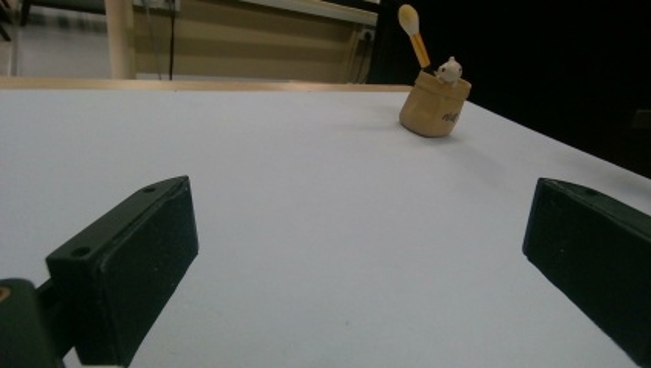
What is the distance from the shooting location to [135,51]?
55.35 inches

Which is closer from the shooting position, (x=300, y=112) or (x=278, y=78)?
(x=300, y=112)

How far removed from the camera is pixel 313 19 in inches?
70.21

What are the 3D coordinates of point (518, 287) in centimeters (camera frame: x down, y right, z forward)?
(7.3, 13.6, 23.4)

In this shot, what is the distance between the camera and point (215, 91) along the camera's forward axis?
428 mm

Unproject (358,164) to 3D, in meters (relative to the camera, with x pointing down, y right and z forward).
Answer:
(-0.020, 0.034, 0.343)

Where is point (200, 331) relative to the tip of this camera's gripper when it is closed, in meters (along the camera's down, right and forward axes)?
(0.067, -0.068, 0.043)

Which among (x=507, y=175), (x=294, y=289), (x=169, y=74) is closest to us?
(x=294, y=289)

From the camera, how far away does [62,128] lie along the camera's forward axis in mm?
269

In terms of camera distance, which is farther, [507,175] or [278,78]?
[278,78]

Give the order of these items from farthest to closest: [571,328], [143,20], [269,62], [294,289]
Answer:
[269,62], [143,20], [571,328], [294,289]

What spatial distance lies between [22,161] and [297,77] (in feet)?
5.934

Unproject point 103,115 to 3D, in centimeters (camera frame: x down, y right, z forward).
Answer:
(-6.3, -20.4, 30.4)

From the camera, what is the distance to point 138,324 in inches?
2.57

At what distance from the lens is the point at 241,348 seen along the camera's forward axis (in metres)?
0.153

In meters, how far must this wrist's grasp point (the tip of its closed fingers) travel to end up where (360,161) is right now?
0.243

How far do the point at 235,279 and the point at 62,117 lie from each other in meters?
0.230

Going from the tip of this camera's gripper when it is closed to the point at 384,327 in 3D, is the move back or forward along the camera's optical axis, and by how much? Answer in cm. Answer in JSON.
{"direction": "forward", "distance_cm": 6.9}

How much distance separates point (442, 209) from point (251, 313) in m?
0.204

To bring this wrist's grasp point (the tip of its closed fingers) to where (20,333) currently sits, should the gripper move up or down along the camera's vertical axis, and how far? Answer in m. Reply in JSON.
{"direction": "down", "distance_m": 0.019}

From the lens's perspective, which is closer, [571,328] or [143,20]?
[571,328]

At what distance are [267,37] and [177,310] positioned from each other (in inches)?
69.05

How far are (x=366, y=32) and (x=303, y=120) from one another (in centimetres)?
184.2

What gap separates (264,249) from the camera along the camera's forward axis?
20.9 cm

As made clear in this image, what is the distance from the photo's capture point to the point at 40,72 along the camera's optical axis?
78.05 inches

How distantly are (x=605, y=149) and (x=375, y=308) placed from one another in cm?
98.2

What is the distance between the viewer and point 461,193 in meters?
0.341
